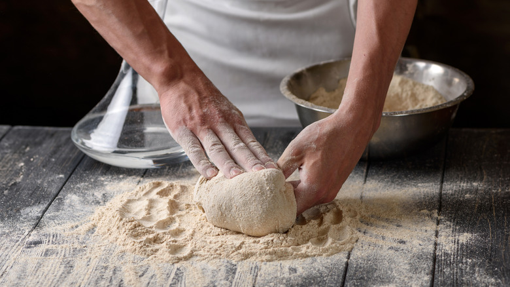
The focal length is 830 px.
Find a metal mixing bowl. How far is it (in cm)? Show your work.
Position in the image: (392, 123)
Edges: (282, 93), (456, 111)
Apparent size = √((456 − 282)² + (111 − 93)²) = 175 px
Real size ≈ 30.8 cm
Depth = focal length × real size / apparent size = 830 × 30.8 / 175 = 146.1 cm
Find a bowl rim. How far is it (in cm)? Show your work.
Position in the image: (384, 113)
Edges: (280, 88), (473, 90)
Apparent size = √((473 − 280)² + (90 − 88)²) = 193 px
Real size ≈ 34.0 cm
Depth = focal length × real size / apparent size = 830 × 34.0 / 193 = 146.2 cm
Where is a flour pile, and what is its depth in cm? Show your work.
Position in the image: (197, 238)
Edges: (91, 219), (356, 238)
Apparent size = √((356 − 91)² + (238 − 219)²) = 266 px
Real size ≈ 40.8 cm
Depth = focal length × real size / apparent size = 830 × 40.8 / 266 = 127.3 cm
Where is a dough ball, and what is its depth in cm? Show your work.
Position in the image: (248, 202)
Edges: (193, 197), (295, 206)
Apparent size = √((295 − 193)² + (206 − 197)²) = 102 px
Real size ≈ 15.4 cm
Depth = focal length × real size / apparent size = 830 × 15.4 / 102 = 125.3 cm
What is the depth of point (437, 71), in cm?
157.5
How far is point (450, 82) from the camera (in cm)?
154.7
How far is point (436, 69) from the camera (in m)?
1.57
